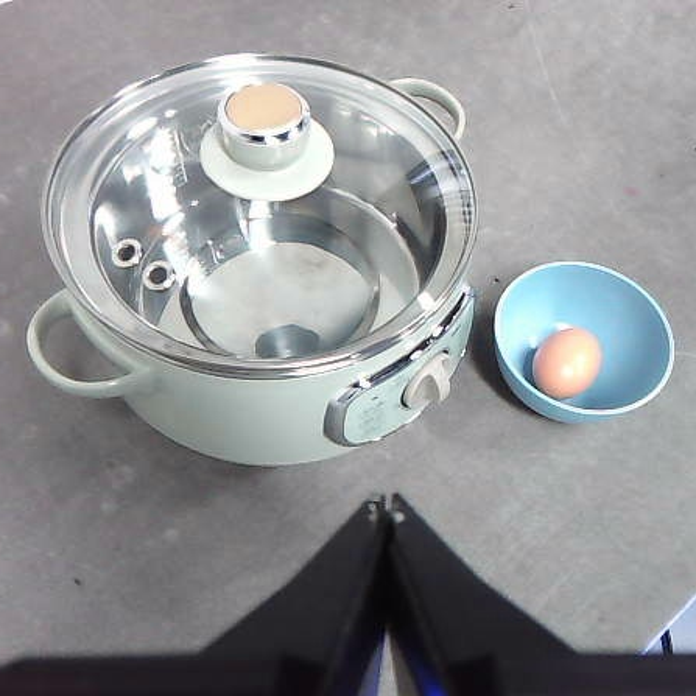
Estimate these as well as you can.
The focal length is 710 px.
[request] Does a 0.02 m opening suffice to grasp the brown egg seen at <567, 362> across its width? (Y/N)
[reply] N
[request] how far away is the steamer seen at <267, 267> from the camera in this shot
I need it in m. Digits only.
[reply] 0.509
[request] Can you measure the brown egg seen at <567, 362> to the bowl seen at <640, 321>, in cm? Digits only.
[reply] 6.2
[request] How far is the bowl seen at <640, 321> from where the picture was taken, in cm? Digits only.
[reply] 48.6
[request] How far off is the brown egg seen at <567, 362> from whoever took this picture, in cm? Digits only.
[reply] 47.3
